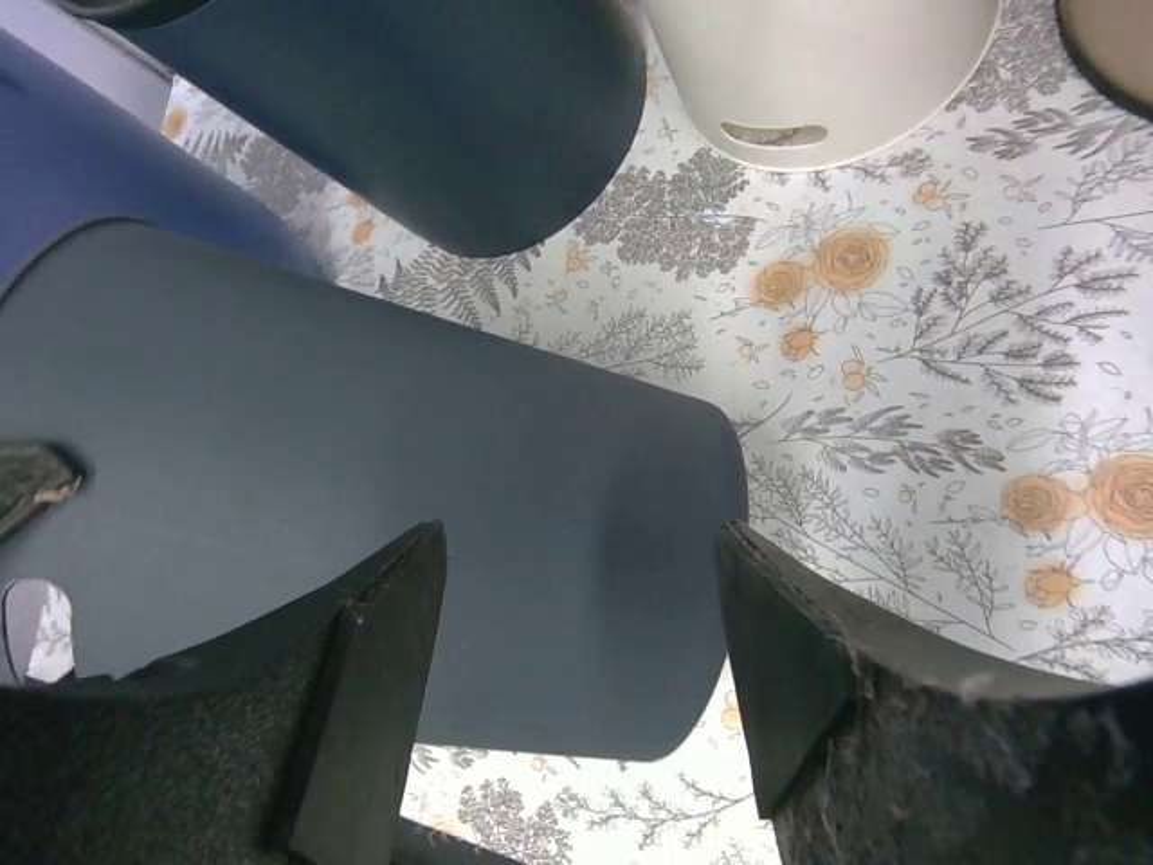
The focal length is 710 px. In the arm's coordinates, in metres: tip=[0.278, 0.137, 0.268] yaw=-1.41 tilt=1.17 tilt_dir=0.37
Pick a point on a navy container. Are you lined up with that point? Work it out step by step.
Navy container: at (81, 163)
Going straight down, the gripper lands at: (805, 580)
Gap right in the image ≈ -0.340 m
Gap up in the image ≈ 0.230 m
Image right, in the arm's axes = (cos(yaw), sin(yaw)) = (cos(-1.41), sin(-1.41)) = (0.160, -0.987)
Image up, in the arm's axes = (-sin(yaw), cos(yaw)) = (0.987, 0.160)
Move = gap right × image right + gap up × image up = -0.340 × (0.160, -0.987) + 0.230 × (0.987, 0.160) = (0.173, 0.372) m
New position = tip + move = (0.278, 0.137) + (0.173, 0.372) = (0.451, 0.509) m
Distance to move = √(0.173² + 0.372²) = 0.410 m
Lined up (within 0.02 m)? 0.410 ≥ 0.02, so no
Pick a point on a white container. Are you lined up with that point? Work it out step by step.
White container: at (795, 85)
Going straight down, the gripper lands at: (805, 580)
Gap right in the image ≈ 0.028 m
Gap up in the image ≈ 0.246 m
Image right, in the arm's axes = (cos(yaw), sin(yaw)) = (cos(-1.41), sin(-1.41)) = (0.160, -0.987)
Image up, in the arm's axes = (-sin(yaw), cos(yaw)) = (0.987, 0.160)
Move = gap right × image right + gap up × image up = 0.028 × (0.160, -0.987) + 0.246 × (0.987, 0.160) = (0.247, 0.012) m
New position = tip + move = (0.278, 0.137) + (0.247, 0.012) = (0.525, 0.149) m
Distance to move = √(0.247² + 0.012²) = 0.247 m
Lined up (within 0.02 m)? 0.247 ≥ 0.02, so no
